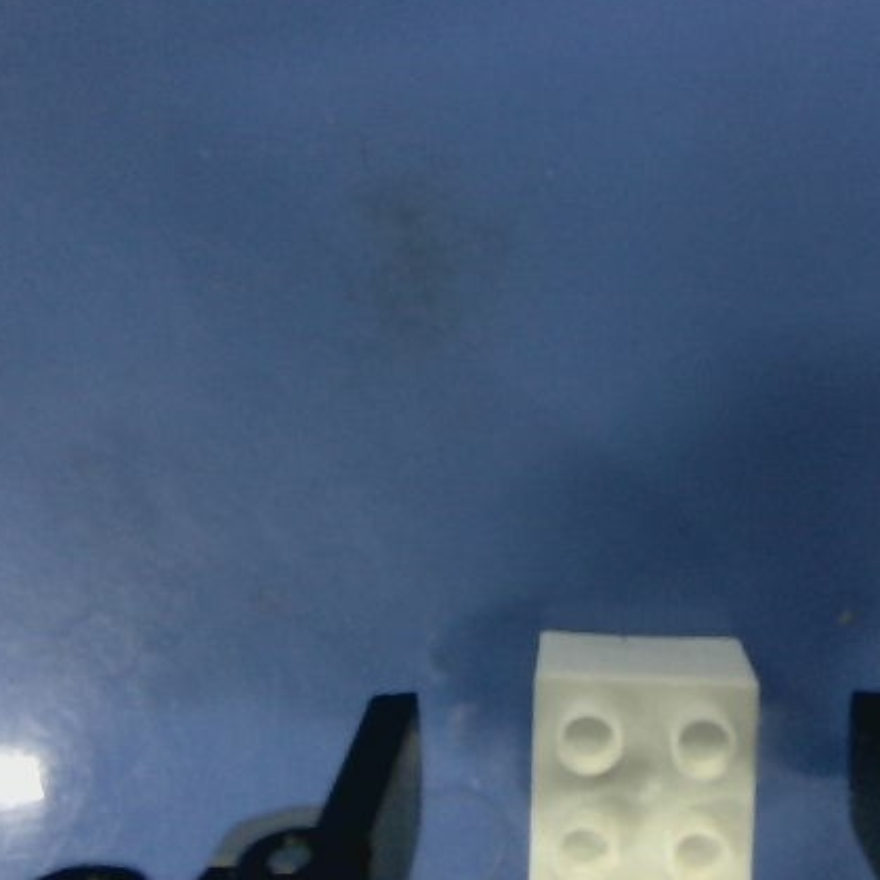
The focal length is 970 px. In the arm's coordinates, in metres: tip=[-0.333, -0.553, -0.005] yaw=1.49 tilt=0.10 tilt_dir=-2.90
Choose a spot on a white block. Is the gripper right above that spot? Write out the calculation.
White block: at (641, 721)
Spot straight below the gripper: (641, 729)
Gap right in the image ≈ 0.000 m
Gap up in the image ≈ 0.009 m
Image right, in the arm's axes = (cos(yaw), sin(yaw)) = (cos(1.49), sin(1.49)) = (0.081, 0.997)
Image up, in the arm's axes = (-sin(yaw), cos(yaw)) = (-0.997, 0.081)
Move = gap right × image right + gap up × image up = 0.000 × (0.081, 0.997) + 0.009 × (-0.997, 0.081) = (-0.009, 0.001) m
Goal = tip + move = (-0.333, -0.553) + (-0.009, 0.001) = (-0.342, -0.552) m
Distance to move = √((-0.009)² + 0.001²) = 0.009 m
Lined up (within 0.02 m)? 0.009 < 0.02, so yes
